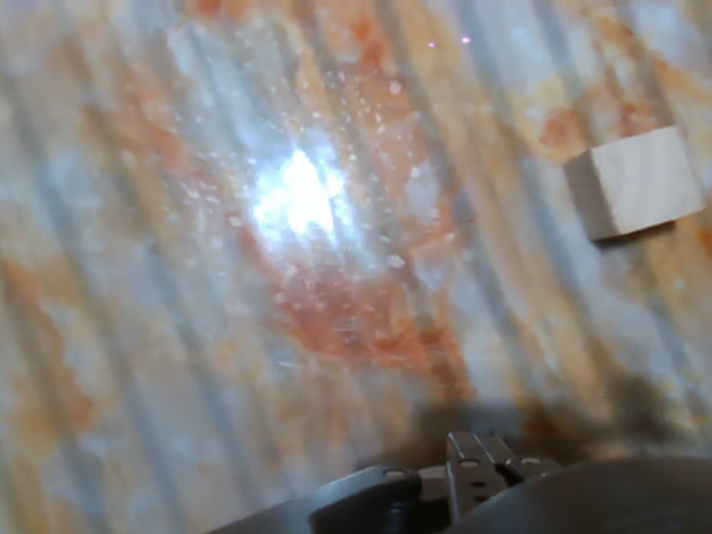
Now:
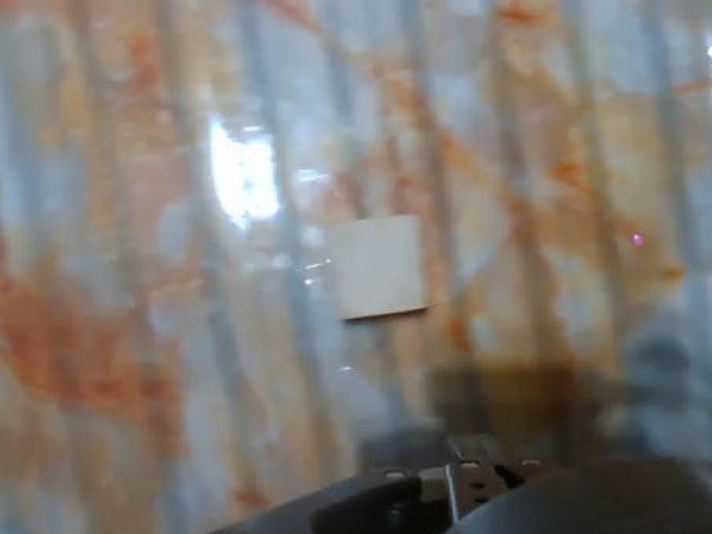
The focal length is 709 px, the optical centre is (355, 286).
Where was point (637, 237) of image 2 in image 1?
out of view
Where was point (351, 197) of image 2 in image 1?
[581, 130]
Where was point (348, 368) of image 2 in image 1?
[609, 291]
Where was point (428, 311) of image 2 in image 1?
[675, 225]
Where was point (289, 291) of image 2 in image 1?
[539, 226]
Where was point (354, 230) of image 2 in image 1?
[620, 148]
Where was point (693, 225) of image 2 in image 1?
out of view
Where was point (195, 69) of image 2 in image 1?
[421, 41]
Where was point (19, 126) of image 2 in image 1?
[272, 120]
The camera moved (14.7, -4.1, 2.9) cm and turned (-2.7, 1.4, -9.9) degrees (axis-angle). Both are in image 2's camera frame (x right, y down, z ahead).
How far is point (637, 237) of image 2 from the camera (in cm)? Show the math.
In image 1: out of view, so can't triangulate
Depth by eye ≈ 41.2 cm
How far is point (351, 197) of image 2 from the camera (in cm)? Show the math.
In image 1: (581, 130)
Lens distortion: small
With the camera's turn undone = (581, 130) rotated by (2.7, -1.4, 9.9) degrees = (591, 136)
Parallax in x = 591 − 351 = 240 px
Pixels from centre = 591 − 355 = 236 px
Depth = (focal length × move right − pixels from centre × move ahead) / parallax = (709 × 14.7 − 236 × 2.9) / 240 = (10422.3 − 684.4) / 240 = 9737.9 / 240 = 40.6 cm
